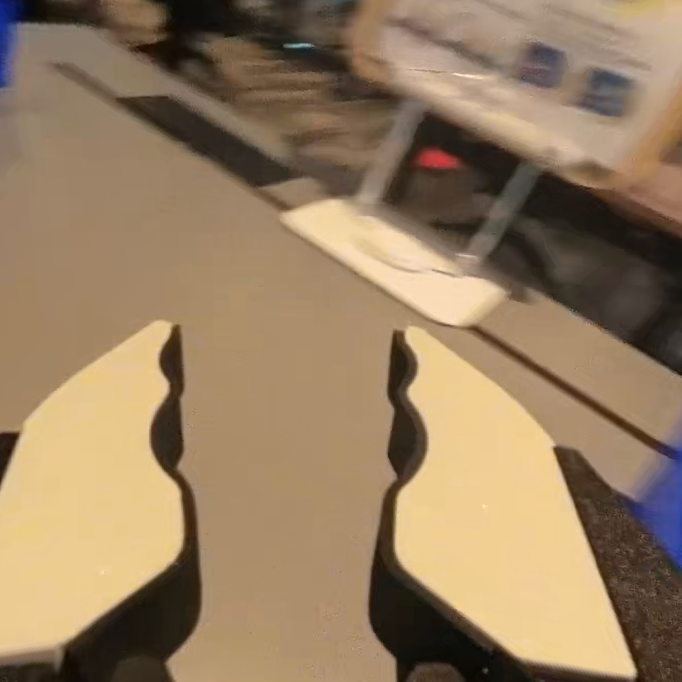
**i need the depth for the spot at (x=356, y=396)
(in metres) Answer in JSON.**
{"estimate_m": 0.443}

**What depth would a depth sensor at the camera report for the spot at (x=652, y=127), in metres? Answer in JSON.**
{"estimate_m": 0.545}

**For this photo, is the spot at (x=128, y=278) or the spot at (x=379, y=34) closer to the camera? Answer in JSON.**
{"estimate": "spot at (x=128, y=278)"}

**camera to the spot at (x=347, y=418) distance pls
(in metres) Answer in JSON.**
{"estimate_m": 0.418}

